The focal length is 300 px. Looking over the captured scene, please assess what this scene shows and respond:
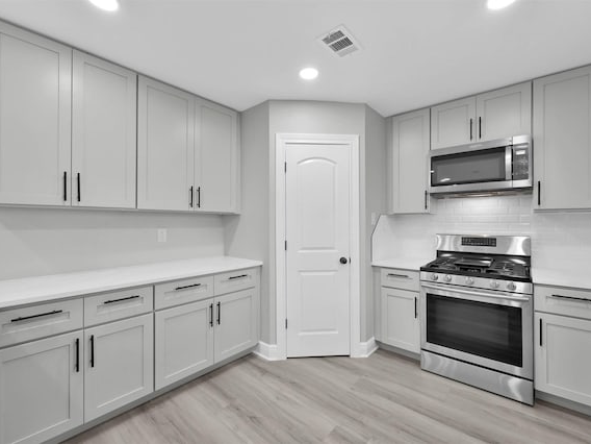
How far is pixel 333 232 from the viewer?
2985 millimetres

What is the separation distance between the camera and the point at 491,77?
2.47 metres

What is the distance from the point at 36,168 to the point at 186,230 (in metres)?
1.36

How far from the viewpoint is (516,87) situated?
2562mm

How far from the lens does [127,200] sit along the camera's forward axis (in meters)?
2.43

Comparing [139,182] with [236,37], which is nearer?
[236,37]

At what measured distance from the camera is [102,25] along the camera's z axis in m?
1.93

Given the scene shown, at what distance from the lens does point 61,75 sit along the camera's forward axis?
2.11 meters

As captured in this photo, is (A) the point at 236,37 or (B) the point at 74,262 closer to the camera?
(A) the point at 236,37

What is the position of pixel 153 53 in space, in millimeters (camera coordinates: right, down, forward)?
(-1040, -1235, 2221)

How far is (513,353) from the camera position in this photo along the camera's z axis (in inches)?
89.6

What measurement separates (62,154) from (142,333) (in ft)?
4.47

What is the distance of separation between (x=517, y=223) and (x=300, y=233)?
2.11 meters

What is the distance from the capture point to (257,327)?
9.90 feet

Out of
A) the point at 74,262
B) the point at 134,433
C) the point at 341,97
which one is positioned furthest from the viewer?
the point at 341,97

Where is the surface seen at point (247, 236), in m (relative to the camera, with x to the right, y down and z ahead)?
(-0.51, 0.15, 3.21)

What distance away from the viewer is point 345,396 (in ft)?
7.63

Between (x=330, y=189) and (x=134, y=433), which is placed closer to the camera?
(x=134, y=433)

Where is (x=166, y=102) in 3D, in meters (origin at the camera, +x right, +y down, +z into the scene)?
(-1.14, -1.06, 2.68)

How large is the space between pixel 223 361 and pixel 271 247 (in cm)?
113

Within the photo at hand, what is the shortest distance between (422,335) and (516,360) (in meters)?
0.72

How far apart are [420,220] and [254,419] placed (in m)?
2.62

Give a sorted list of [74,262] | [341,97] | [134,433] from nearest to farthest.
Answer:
[134,433], [74,262], [341,97]
